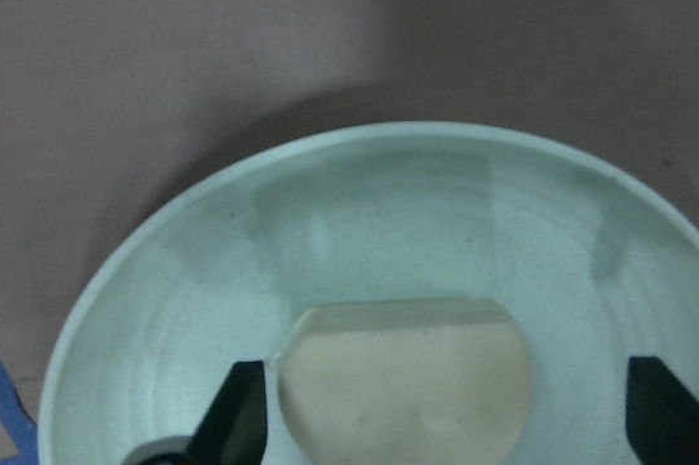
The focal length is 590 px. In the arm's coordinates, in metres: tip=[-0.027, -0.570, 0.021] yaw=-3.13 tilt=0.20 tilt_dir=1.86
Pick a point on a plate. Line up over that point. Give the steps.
Plate: at (385, 210)
Going straight down, the gripper lands at: (441, 372)
Offset right in the picture ≈ -0.015 m
Offset up in the picture ≈ 0.041 m
Picture right, in the arm's axes = (cos(yaw), sin(yaw)) = (cos(-3.13), sin(-3.13)) = (-1.000, -0.012)
Picture up, in the arm's axes = (-sin(yaw), cos(yaw)) = (0.012, -1.000)
Move = offset right × picture right + offset up × picture up = -0.015 × (-1.000, -0.012) + 0.041 × (0.012, -1.000) = (0.015, -0.041) m
Goal = tip + move = (-0.027, -0.570) + (0.015, -0.041) = (-0.012, -0.611) m
Distance to move = √(0.015² + (-0.041)²) = 0.044 m
Lined up before the move (within 0.02 m)? 0.044 ≥ 0.02, so no
